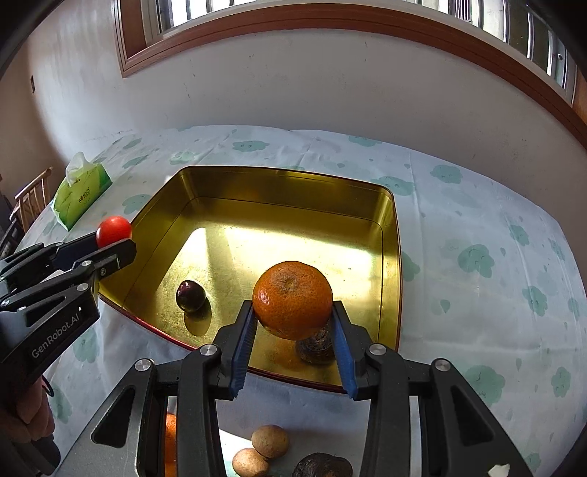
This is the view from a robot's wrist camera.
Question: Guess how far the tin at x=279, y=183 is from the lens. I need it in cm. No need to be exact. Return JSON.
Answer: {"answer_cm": 23}

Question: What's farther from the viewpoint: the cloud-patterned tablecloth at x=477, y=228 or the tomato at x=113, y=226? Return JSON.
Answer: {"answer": "cloud-patterned tablecloth"}

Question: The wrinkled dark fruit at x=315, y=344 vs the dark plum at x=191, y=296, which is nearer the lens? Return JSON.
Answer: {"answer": "wrinkled dark fruit"}

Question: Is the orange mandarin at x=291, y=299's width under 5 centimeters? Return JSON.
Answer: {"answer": true}

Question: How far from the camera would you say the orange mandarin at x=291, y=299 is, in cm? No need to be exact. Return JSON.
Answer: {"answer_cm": 10}

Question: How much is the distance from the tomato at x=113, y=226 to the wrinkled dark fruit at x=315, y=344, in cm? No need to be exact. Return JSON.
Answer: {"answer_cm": 16}

